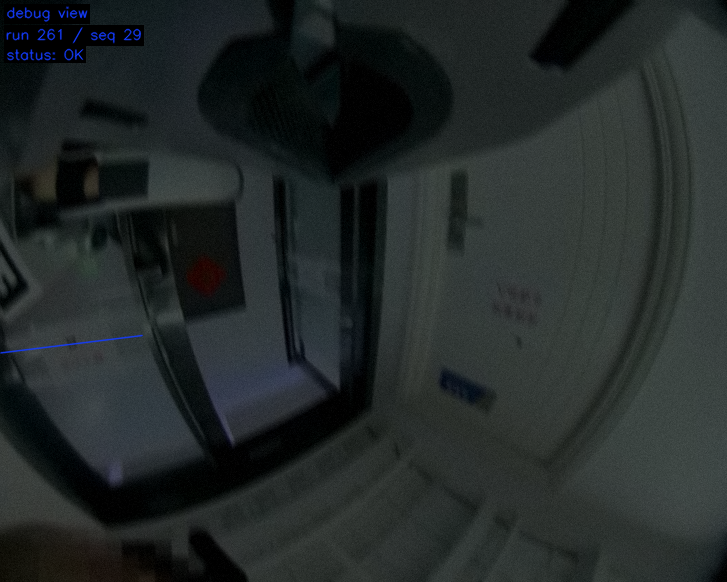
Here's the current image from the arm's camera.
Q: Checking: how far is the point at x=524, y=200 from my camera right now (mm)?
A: 631 mm.
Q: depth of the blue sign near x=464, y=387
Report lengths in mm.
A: 960 mm.
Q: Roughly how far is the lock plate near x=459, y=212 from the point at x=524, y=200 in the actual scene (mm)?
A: 261 mm.
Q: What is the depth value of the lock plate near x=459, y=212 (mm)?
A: 819 mm.
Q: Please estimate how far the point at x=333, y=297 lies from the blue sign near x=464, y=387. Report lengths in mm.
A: 878 mm.
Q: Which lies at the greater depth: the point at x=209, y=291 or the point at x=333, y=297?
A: The point at x=209, y=291.
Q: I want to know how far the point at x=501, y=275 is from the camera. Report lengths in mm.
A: 755 mm.
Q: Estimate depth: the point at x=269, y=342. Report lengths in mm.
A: 4170 mm.
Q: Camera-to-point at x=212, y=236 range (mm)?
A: 3046 mm.
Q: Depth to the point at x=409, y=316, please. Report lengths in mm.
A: 1071 mm.
